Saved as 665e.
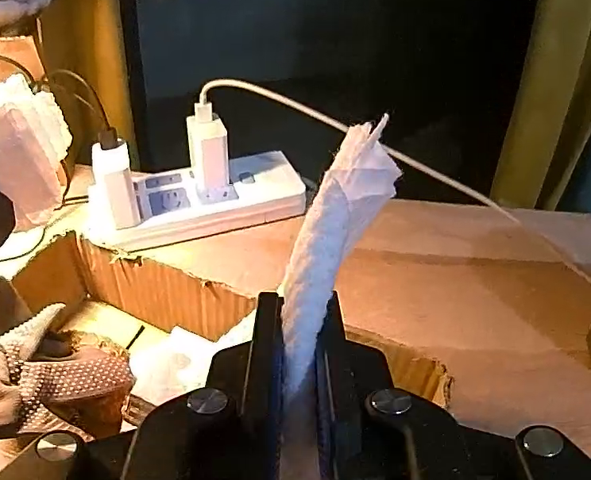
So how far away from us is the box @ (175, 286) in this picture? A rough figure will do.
30 cm
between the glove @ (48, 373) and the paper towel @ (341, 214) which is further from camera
the glove
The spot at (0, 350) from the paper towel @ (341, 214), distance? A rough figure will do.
21 cm
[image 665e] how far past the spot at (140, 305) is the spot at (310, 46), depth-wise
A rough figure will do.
45 cm
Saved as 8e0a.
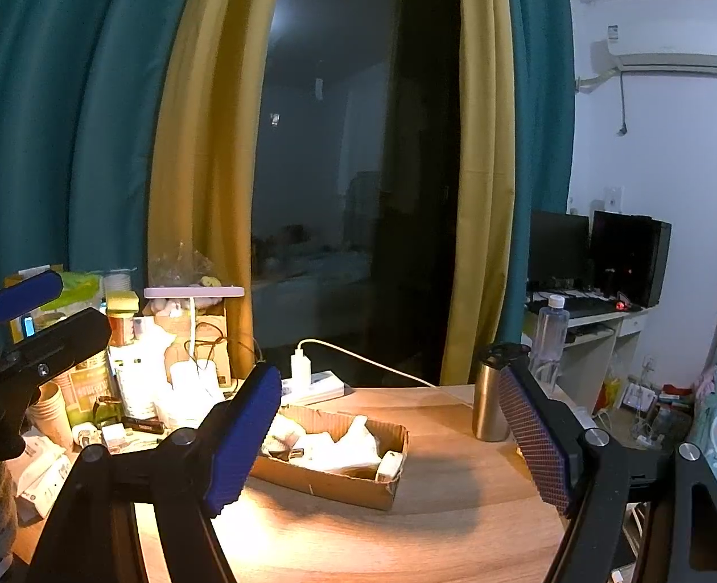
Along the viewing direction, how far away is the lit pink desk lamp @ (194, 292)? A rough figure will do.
46 cm
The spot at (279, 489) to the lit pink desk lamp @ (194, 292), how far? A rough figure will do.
31 cm
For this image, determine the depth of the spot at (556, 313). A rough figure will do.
58 cm
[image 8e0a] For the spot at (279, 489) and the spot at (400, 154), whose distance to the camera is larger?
the spot at (400, 154)
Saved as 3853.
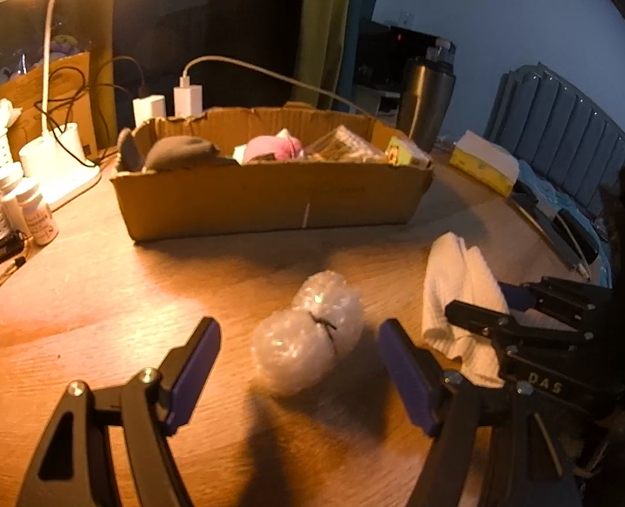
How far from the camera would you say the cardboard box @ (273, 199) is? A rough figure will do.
19 cm
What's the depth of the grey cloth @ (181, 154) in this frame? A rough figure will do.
13 cm
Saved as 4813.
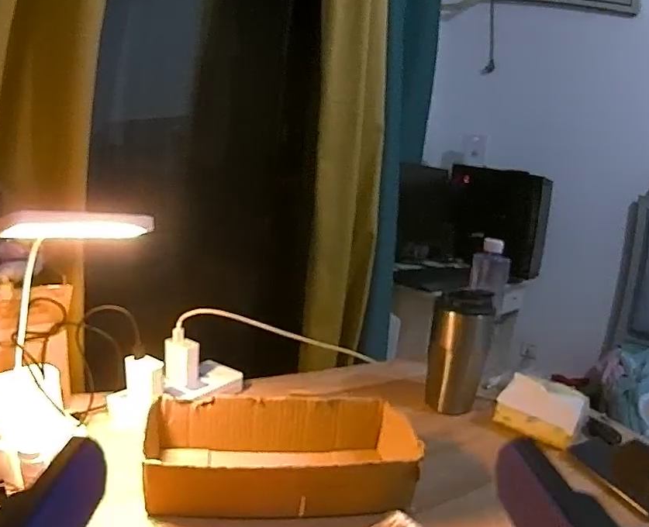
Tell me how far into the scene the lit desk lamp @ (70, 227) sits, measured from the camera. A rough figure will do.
35 cm
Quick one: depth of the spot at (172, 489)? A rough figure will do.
35 cm
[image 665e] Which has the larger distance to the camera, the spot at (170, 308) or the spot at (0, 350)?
the spot at (170, 308)
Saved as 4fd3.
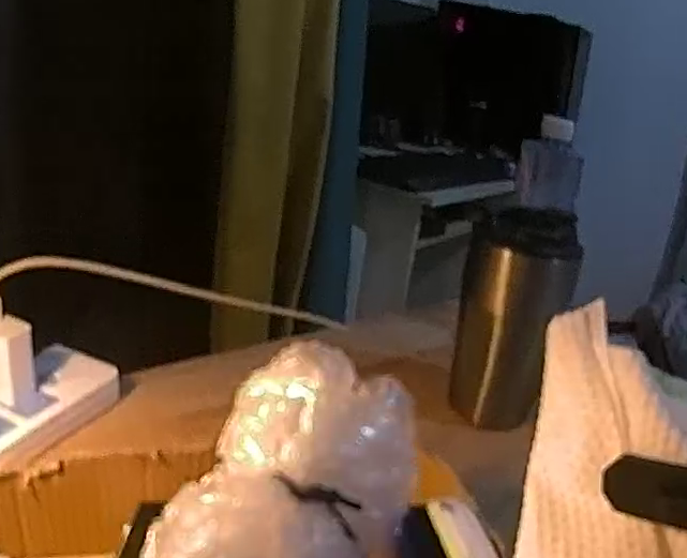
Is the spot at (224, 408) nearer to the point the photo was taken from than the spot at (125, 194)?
yes
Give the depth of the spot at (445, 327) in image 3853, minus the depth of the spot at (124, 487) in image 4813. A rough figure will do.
-24 cm
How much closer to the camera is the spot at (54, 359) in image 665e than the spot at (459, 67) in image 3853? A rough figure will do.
112 cm
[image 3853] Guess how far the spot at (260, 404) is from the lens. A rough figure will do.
12 cm
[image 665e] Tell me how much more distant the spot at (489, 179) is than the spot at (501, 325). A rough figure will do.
62 cm
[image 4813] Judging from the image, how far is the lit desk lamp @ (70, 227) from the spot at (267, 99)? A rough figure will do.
104 cm
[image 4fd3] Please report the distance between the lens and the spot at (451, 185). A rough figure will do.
137 cm
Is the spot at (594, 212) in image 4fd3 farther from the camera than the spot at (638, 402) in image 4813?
yes
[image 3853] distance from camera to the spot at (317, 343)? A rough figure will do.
11 cm
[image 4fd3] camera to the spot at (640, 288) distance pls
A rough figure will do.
208 cm
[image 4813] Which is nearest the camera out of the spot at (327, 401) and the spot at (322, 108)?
the spot at (327, 401)
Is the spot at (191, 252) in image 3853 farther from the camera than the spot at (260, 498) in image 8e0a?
no
